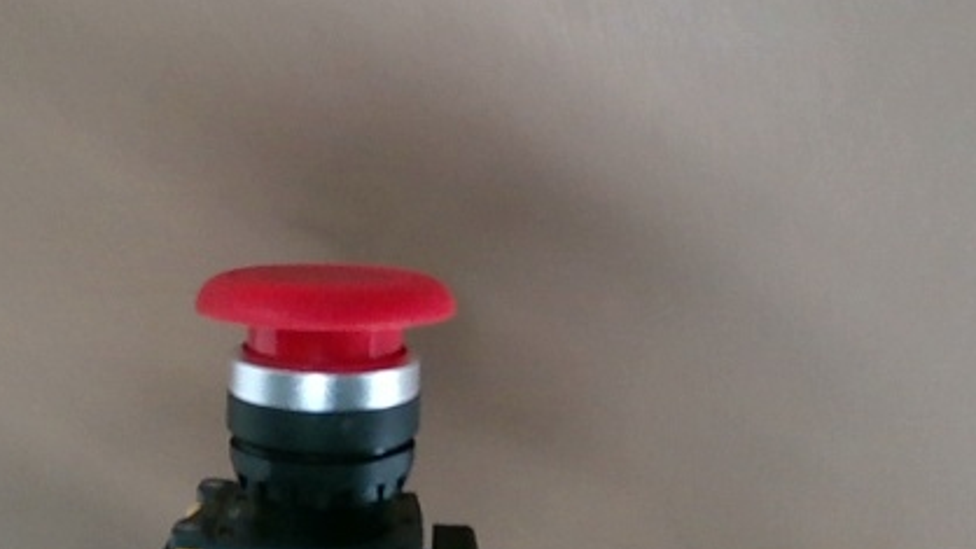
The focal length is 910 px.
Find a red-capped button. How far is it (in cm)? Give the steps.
Pixel: (314, 316)
Endpoints: (215, 317), (447, 317)
Size in pixels = 447 - 215 = 232 px
Physical size ≈ 3.4 cm
Depth = focal length * physical size / size in pixels = 910 * 3.4 / 232 = 13.3 cm
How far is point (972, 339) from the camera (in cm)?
23.5
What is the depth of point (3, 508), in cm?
28.0
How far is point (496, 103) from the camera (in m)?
0.232
